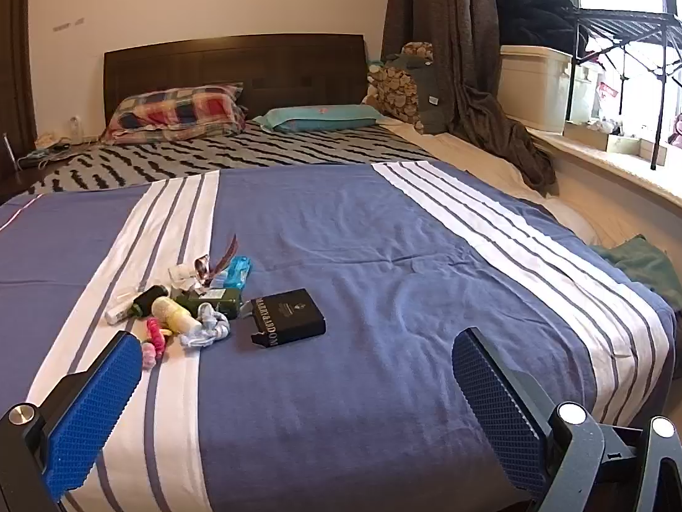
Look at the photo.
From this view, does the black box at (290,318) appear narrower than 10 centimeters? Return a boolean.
true
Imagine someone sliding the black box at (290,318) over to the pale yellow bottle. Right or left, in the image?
left
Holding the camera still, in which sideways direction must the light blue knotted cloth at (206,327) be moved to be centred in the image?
right
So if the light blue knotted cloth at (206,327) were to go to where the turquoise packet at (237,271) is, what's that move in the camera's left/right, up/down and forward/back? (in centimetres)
1.9 centimeters to the right, 5.2 centimeters up, 11.6 centimeters forward
